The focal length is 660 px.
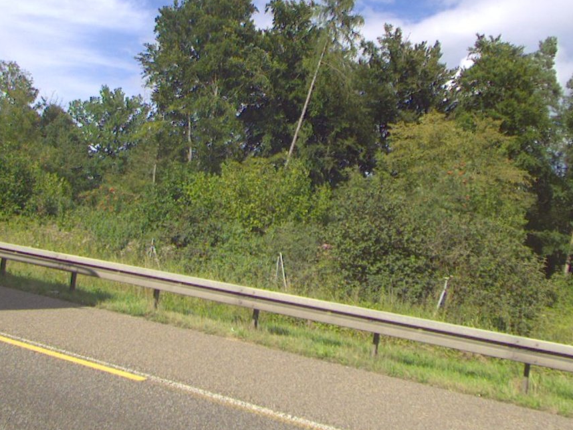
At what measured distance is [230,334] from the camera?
392 inches

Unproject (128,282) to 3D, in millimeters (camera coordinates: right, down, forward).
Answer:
(-2734, 1129, 11201)

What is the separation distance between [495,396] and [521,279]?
8190mm

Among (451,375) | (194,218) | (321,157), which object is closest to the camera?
(451,375)

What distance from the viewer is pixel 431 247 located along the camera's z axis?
54.2ft

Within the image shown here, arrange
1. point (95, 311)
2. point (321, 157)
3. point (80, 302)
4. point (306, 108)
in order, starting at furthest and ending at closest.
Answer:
1. point (321, 157)
2. point (306, 108)
3. point (80, 302)
4. point (95, 311)

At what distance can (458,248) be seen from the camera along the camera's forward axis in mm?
16366

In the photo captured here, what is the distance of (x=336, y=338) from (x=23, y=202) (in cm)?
1689

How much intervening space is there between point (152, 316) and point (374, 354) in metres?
3.66

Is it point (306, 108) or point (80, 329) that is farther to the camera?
point (306, 108)

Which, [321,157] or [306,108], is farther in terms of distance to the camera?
[321,157]

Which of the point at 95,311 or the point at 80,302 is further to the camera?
the point at 80,302

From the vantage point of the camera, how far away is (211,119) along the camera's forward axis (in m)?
53.3

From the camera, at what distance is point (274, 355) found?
8753 millimetres

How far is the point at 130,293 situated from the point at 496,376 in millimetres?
7281

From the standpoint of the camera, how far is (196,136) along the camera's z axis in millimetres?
62513

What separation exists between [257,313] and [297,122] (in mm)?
49163

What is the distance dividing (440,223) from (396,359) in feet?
31.8

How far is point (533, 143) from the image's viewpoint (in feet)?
185

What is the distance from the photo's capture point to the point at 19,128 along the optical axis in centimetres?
5425

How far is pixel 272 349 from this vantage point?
9263 mm

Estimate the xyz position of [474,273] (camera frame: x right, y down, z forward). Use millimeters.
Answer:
(4690, 1436, 17098)

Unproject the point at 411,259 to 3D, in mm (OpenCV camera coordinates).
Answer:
(3094, 1096, 16855)
